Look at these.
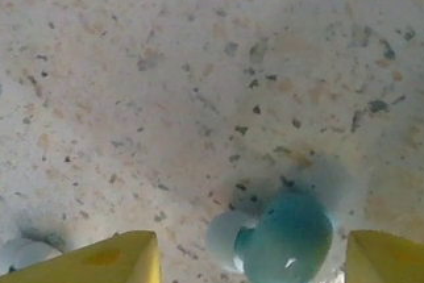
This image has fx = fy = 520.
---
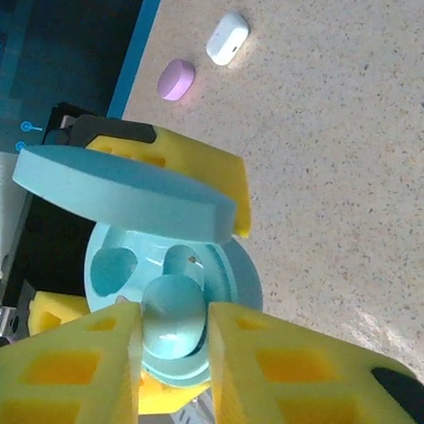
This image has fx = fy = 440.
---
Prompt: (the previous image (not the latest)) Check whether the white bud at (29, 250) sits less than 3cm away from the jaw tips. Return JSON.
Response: {"estimate": false}

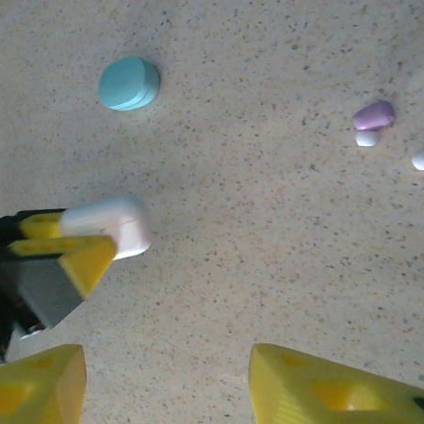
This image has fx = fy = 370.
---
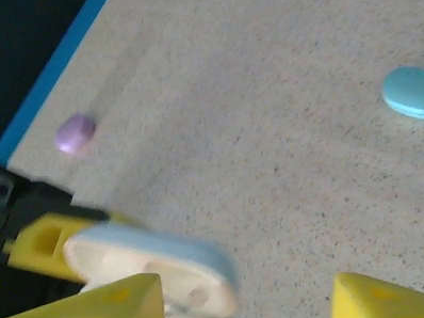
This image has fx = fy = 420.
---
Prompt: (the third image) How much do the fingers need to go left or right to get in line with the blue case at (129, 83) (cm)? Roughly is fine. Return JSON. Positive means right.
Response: {"right_cm": -3}

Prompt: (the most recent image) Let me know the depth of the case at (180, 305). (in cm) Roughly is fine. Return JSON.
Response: {"estimate_cm": 12}

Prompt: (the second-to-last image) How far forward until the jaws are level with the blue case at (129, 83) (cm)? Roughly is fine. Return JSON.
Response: {"estimate_cm": 27}

